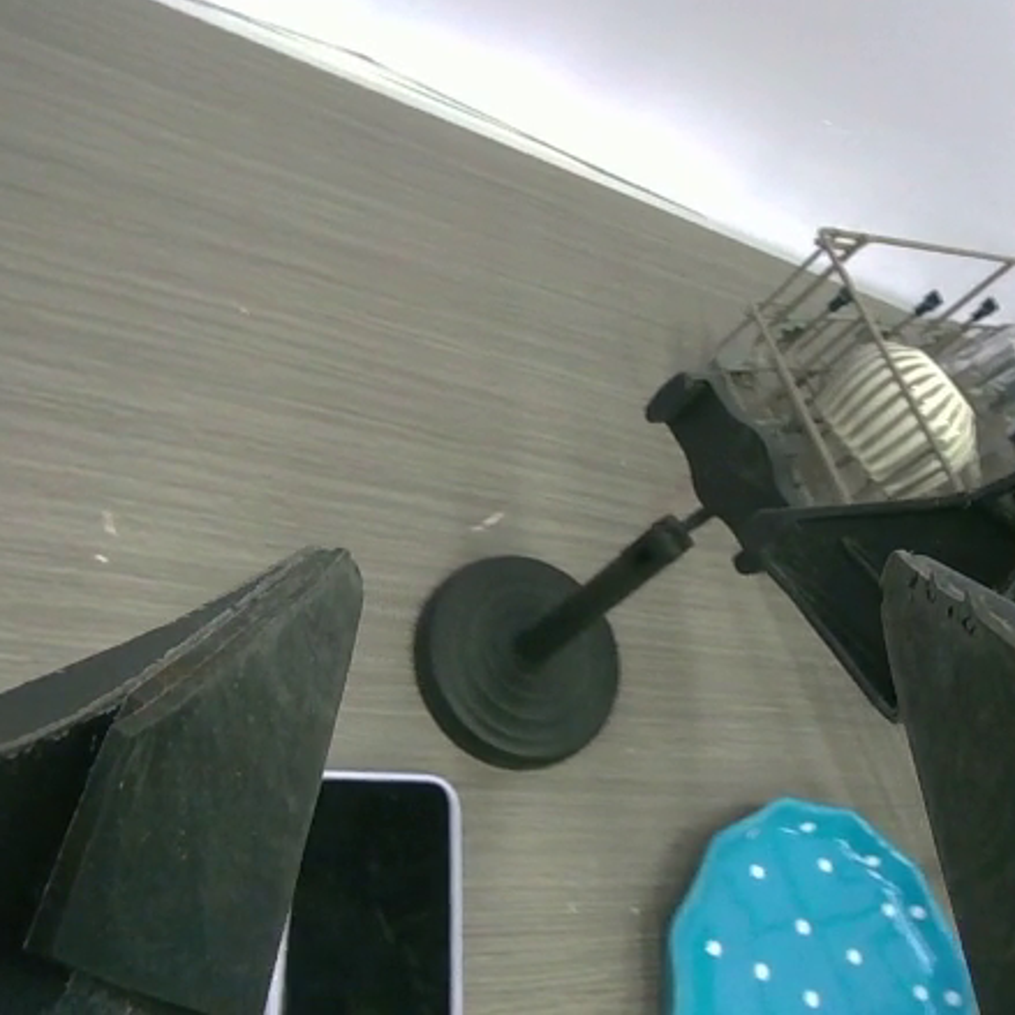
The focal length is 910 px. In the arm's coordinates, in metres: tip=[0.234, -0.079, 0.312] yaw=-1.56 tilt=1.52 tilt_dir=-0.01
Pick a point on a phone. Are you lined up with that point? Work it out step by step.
Phone: at (373, 935)
Spot straight below the gripper: (249, 898)
Error right in the picture ~ 0.049 m
Error up in the picture ~ -0.010 m
Picture right, in the arm's axes = (cos(yaw), sin(yaw)) = (cos(-1.56), sin(-1.56)) = (0.011, -1.000)
Picture up, in the arm's axes = (-sin(yaw), cos(yaw)) = (1.000, 0.011)
Move = error right * picture right + error up * picture up = 0.049 * (0.011, -1.000) + (-0.010) * (1.000, 0.011) = (-0.009, -0.049) m
Target = tip + move = (0.234, -0.079) + (-0.009, -0.049) = (0.225, -0.128) m
Distance to move = sqrt((-0.009)**2 + (-0.049)**2) = 0.050 m
Lined up (within 0.02 m)? 0.050 >= 0.02, so no
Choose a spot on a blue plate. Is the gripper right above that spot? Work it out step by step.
Blue plate: at (805, 916)
Spot straight below the gripper: (249, 898)
Error right in the picture ~ 0.278 m
Error up in the picture ~ 0.017 m
Picture right, in the arm's axes = (cos(yaw), sin(yaw)) = (cos(-1.56), sin(-1.56)) = (0.011, -1.000)
Picture up, in the arm's axes = (-sin(yaw), cos(yaw)) = (1.000, 0.011)
Move = error right * picture right + error up * picture up = 0.278 * (0.011, -1.000) + 0.017 * (1.000, 0.011) = (0.020, -0.278) m
Target = tip + move = (0.234, -0.079) + (0.020, -0.278) = (0.254, -0.357) m
Distance to move = sqrt(0.020**2 + (-0.278)**2) = 0.279 m
Lined up (within 0.02 m)? 0.279 >= 0.02, so no
